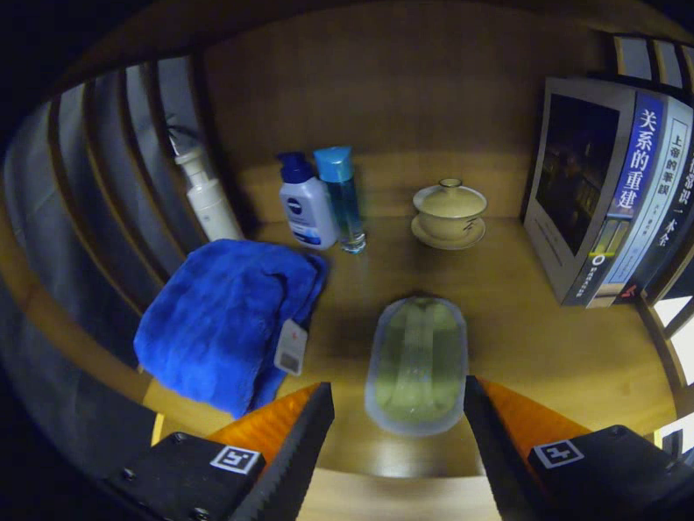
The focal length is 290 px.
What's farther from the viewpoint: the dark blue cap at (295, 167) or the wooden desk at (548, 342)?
The dark blue cap
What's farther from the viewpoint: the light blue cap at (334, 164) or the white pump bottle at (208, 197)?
The white pump bottle
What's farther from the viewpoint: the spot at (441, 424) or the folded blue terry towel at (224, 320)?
The folded blue terry towel at (224, 320)
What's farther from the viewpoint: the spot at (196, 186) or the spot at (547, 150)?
The spot at (196, 186)
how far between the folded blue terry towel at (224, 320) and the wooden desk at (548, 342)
0.282 m
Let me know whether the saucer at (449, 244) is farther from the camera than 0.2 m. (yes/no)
Yes
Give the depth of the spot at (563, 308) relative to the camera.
0.228 m
